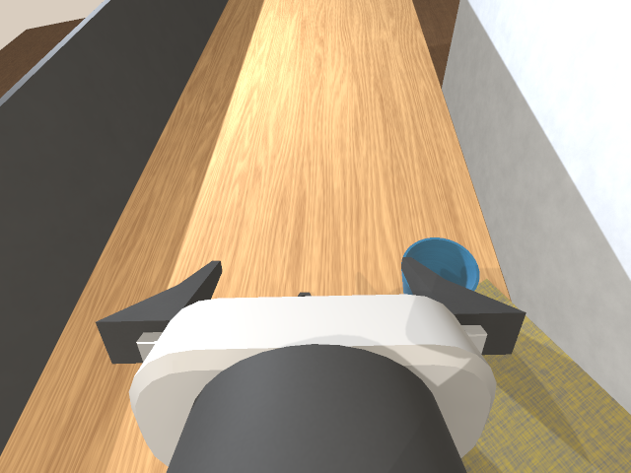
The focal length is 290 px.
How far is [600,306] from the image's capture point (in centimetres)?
59.7

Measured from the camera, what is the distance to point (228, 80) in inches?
33.22

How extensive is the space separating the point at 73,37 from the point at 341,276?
69.9 cm

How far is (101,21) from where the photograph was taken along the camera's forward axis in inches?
25.00

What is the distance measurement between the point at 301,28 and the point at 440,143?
693 millimetres

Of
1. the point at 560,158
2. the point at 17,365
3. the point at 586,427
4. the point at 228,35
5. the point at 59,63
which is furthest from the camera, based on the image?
the point at 228,35

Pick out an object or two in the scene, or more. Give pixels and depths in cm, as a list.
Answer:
- cup (445, 261): 36.9 cm

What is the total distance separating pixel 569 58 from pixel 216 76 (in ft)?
2.95

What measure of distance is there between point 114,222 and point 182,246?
9.18 inches

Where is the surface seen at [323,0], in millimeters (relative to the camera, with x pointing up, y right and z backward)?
(850, 30, -1042)

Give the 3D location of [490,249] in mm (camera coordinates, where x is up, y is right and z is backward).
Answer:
(-20, 264, -437)

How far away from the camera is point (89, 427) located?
39.5 centimetres

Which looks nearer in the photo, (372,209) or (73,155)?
(372,209)

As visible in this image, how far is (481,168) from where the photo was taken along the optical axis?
1.14 m

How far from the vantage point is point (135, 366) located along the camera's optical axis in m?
0.43

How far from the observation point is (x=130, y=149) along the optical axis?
69.9 centimetres

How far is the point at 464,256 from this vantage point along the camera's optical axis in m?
0.34

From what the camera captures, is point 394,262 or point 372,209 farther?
point 372,209
